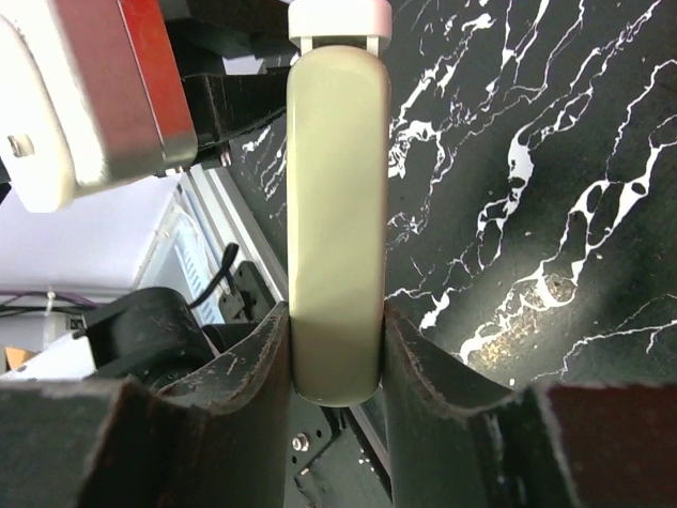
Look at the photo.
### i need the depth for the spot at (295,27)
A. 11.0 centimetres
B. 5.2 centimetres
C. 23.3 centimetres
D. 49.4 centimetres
A

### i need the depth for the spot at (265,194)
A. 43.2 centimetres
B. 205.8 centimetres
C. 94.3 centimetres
A

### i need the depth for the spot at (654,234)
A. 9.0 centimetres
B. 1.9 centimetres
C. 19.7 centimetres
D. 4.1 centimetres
C

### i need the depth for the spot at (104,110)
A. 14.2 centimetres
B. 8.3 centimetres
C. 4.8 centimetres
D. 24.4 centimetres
B

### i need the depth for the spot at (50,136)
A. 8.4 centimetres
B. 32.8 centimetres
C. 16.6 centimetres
A

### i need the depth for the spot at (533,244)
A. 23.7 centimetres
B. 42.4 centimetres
A

